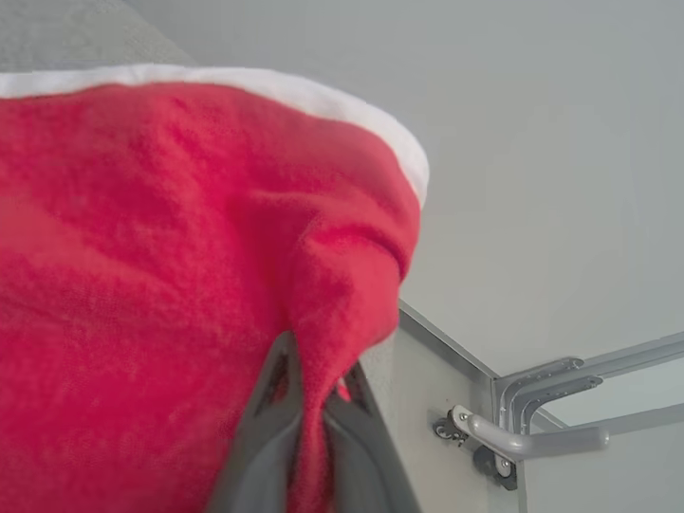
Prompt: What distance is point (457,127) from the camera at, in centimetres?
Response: I'd estimate 59.1 centimeters.

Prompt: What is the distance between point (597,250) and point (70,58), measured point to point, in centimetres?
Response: 65.6 centimeters or so.

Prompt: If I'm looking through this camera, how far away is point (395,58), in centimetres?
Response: Estimated at 55.1 centimeters.

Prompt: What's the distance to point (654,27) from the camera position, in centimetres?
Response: The camera is 49.1 centimeters from point (654,27).

